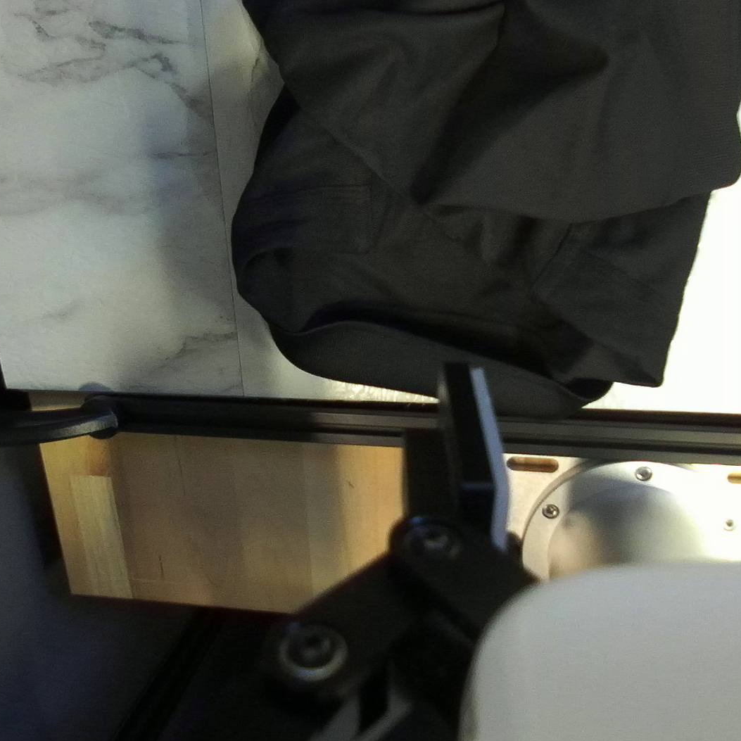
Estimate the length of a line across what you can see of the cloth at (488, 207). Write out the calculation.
Actual size ≈ 21.4 cm
Edge pixels: (238, 207), (705, 207)
Size in the image = 705 − 238 = 467 px
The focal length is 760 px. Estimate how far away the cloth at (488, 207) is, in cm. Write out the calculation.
Depth = focal length × actual size / size in the image = 760 × 21.4 / 467 = 34.8 cm
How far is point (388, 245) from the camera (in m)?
0.377
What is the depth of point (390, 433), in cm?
43.0
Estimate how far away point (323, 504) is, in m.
0.479
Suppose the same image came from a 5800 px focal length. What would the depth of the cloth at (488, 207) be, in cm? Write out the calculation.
Depth = focal length × actual size / size in the image = 5800 × 21.4 / 467 = 265.8 cm
